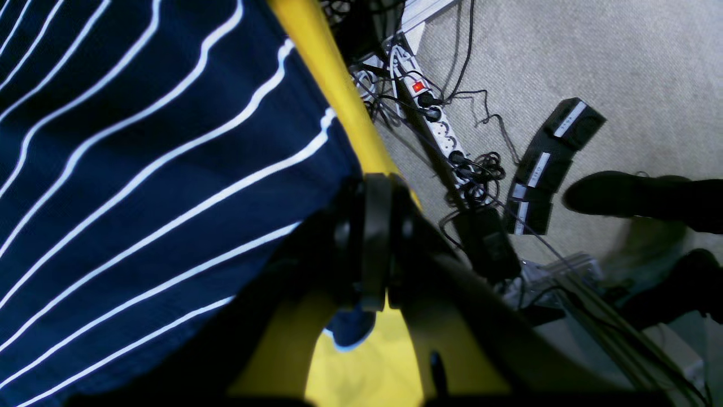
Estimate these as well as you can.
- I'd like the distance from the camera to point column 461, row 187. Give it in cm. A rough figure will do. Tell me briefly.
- Depth: 84cm.
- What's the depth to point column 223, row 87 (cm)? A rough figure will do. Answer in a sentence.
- The depth is 15cm.
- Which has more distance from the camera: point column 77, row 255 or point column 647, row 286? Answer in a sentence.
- Point column 647, row 286 is further.
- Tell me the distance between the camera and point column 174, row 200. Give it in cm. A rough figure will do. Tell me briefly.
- About 17cm.
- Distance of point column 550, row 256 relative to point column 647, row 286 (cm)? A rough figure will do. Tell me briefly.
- Roughly 32cm in a straight line.
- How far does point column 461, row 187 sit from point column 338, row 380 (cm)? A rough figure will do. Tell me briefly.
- ~72cm
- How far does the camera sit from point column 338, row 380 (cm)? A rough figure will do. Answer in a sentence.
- Its depth is about 19cm.
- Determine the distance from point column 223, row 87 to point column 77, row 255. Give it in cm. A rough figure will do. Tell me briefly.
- Roughly 14cm.
